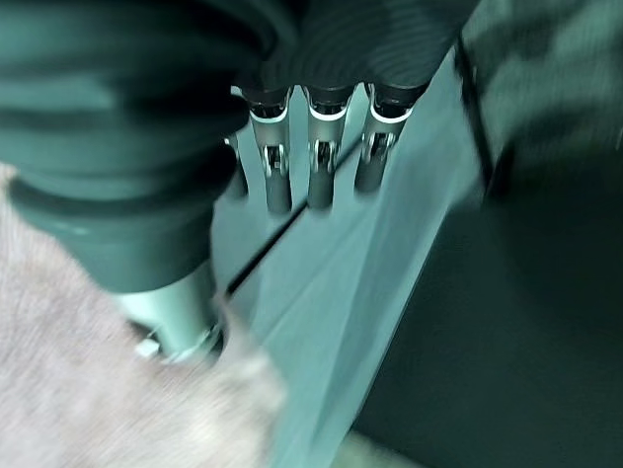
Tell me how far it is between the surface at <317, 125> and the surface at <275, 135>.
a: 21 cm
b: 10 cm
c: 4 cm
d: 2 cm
d
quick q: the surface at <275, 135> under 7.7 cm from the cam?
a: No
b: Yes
a
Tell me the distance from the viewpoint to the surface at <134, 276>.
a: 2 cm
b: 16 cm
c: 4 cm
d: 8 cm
d
